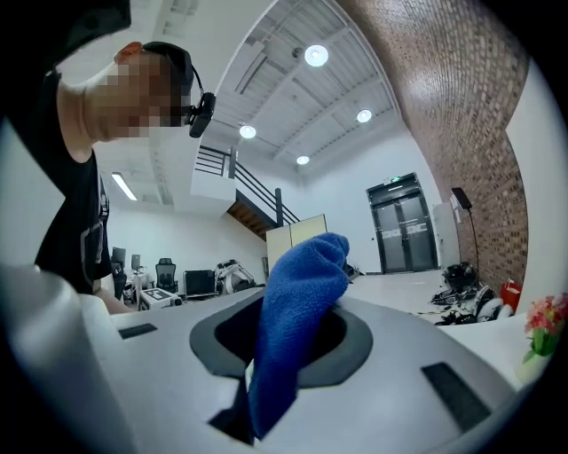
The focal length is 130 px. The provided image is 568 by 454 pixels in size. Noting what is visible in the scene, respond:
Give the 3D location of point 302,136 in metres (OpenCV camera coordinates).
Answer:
(0.799, -3.715, 5.158)

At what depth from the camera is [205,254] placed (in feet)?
12.486

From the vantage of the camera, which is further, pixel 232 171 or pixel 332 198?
pixel 332 198

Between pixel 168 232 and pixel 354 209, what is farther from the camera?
pixel 354 209

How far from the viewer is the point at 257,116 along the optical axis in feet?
13.069

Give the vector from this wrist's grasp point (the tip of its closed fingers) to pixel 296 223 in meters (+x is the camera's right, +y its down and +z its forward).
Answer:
(0.319, -0.035, 3.028)

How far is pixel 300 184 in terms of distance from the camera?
6850mm

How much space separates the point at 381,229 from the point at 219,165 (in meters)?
5.883

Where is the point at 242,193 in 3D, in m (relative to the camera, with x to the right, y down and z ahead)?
(-1.232, -0.887, 3.887)

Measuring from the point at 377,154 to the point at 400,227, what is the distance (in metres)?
2.931

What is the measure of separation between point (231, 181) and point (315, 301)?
3.892 m

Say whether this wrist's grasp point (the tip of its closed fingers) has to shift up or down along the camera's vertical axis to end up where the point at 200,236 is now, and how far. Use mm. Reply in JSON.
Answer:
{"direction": "down", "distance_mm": 366}

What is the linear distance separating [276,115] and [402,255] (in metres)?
6.824

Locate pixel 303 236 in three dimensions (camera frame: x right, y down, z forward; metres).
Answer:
(0.451, 0.294, 2.935)

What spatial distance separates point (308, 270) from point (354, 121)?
22.328ft

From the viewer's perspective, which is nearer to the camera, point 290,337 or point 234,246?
point 290,337

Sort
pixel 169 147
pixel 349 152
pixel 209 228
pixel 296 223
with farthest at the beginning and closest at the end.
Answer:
pixel 349 152, pixel 209 228, pixel 296 223, pixel 169 147

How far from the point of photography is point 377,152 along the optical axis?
4307mm

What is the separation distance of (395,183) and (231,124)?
6478 mm

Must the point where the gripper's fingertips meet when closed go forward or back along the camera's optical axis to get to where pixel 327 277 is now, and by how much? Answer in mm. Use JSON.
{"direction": "back", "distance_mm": 28}

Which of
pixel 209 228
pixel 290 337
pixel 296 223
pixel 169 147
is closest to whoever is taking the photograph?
pixel 290 337

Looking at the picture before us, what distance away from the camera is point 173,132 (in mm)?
1180

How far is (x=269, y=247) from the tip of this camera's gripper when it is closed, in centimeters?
370.9

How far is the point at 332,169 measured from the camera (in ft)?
18.798

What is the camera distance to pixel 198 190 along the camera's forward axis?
9.229 ft

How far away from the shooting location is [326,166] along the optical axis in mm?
5960

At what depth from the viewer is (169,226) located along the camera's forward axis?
10.710ft
